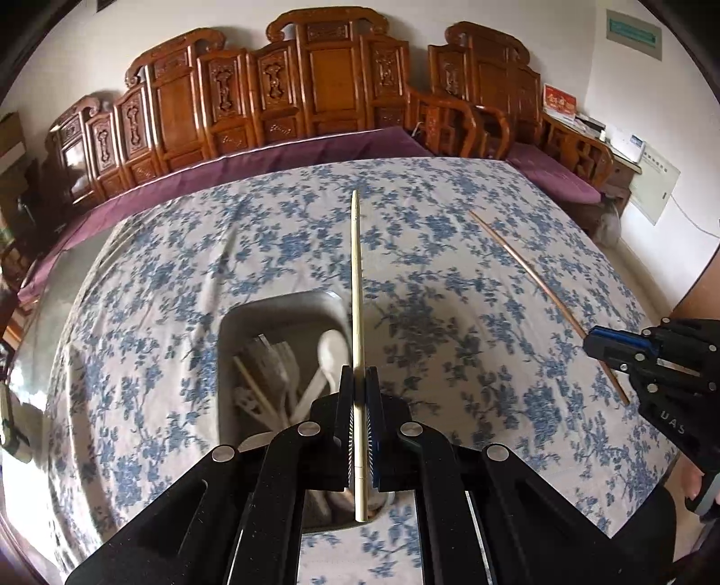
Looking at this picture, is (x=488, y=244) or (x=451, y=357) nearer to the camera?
(x=451, y=357)

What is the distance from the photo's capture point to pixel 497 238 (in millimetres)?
399

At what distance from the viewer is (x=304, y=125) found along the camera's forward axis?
0.989m

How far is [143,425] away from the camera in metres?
0.219

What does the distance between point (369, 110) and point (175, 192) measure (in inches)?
34.04

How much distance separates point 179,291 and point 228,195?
268 millimetres

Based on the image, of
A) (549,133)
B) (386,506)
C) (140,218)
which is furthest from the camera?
(549,133)

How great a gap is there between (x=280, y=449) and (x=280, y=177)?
1.916 ft

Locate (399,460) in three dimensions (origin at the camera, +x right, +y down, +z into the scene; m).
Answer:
(0.012, 0.045, 0.071)

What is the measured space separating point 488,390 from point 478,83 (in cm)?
143.0

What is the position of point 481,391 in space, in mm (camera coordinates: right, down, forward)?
(124, 86, 253)

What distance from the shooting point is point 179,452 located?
20.9cm

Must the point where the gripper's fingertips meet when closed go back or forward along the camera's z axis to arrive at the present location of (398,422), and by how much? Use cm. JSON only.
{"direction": "back", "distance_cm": 4.6}

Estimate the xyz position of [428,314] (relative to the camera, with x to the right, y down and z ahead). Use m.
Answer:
(0.080, 0.009, 0.313)

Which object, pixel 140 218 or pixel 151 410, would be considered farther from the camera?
pixel 140 218

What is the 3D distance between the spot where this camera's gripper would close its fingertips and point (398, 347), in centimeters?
16.2

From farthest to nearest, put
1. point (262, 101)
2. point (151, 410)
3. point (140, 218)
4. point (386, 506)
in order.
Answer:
point (262, 101), point (140, 218), point (151, 410), point (386, 506)

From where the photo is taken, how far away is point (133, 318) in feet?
1.013

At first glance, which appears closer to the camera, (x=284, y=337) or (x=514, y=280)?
(x=284, y=337)

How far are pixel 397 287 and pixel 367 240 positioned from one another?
9.8cm

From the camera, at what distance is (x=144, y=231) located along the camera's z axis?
17.42 inches

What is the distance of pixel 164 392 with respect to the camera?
0.247 m

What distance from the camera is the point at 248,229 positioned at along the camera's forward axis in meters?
0.419

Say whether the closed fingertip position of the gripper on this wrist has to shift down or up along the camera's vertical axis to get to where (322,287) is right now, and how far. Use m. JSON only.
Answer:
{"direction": "up", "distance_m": 0.057}

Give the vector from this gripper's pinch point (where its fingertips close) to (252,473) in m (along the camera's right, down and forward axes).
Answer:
(-0.031, 0.015, -0.064)

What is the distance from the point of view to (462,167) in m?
0.573

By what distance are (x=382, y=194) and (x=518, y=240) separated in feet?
0.838
